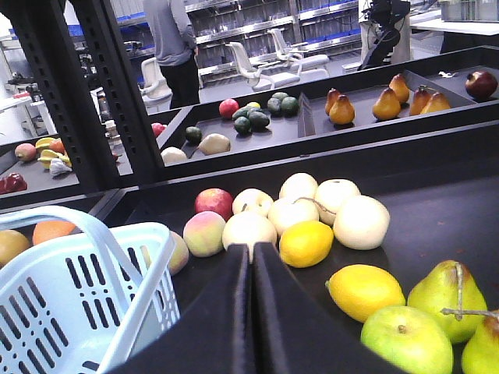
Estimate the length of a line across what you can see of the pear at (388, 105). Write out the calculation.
True span ≈ 7.0 cm
Opposite edges: (378, 99), (399, 113)
Span in the image = √((399 - 378)² + (113 - 99)²) = 25 px
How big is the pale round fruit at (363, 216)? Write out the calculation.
True span ≈ 8.0 cm
Opposite edges: (353, 248), (370, 197)
Span in the image = √((370 - 353)² + (248 - 197)²) = 54 px
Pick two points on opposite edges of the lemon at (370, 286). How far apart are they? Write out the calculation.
True span ≈ 7.2 cm
Opposite edges: (335, 302), (393, 277)
Span in the image = √((393 - 335)² + (302 - 277)²) = 63 px
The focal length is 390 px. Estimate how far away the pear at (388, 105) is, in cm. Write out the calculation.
Distance = focal length × true span / span in the image = 390 × 7.0 / 25 = 109.2 cm
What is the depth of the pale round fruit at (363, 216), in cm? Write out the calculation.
Distance = focal length × true span / span in the image = 390 × 8.0 / 54 = 57.8 cm
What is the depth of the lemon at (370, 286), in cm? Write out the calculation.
Distance = focal length × true span / span in the image = 390 × 7.2 / 63 = 44.6 cm
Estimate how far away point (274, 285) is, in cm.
9.1
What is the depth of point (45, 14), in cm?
78.1
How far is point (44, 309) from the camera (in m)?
0.48
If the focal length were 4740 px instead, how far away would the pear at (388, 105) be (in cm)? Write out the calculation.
Distance = focal length × true span / span in the image = 4740 × 7.0 / 25 = 1327.2 cm
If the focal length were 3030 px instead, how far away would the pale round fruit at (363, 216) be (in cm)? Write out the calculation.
Distance = focal length × true span / span in the image = 3030 × 8.0 / 54 = 448.9 cm
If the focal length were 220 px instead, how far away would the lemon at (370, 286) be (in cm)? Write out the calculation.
Distance = focal length × true span / span in the image = 220 × 7.2 / 63 = 25.1 cm
